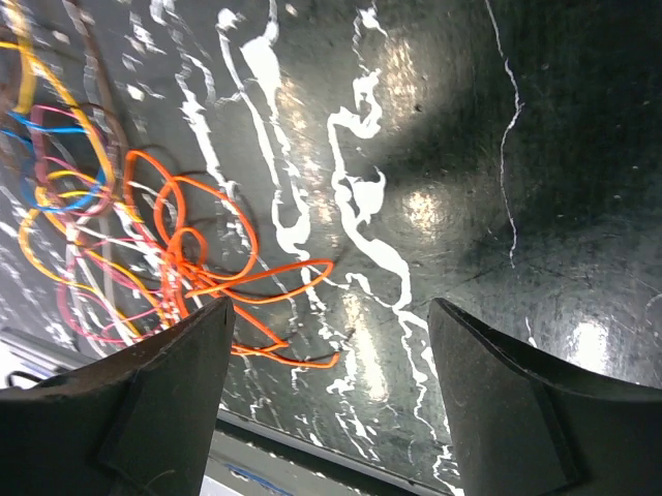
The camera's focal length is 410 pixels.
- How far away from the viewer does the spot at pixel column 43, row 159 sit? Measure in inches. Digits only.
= 10.6
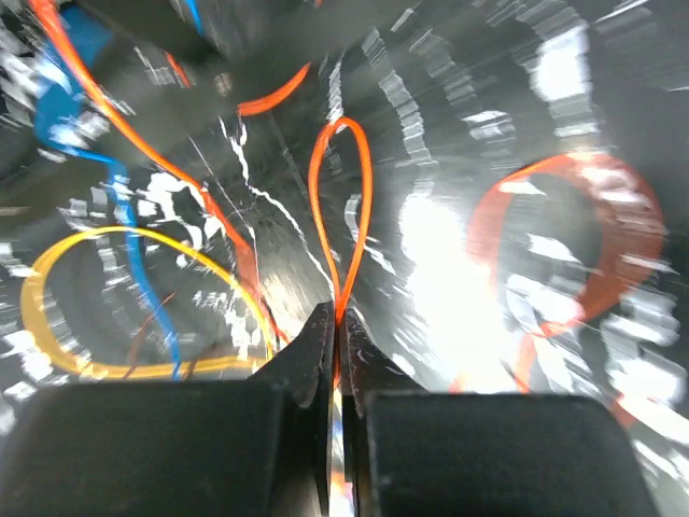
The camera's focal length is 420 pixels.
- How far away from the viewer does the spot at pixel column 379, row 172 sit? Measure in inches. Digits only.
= 8.0
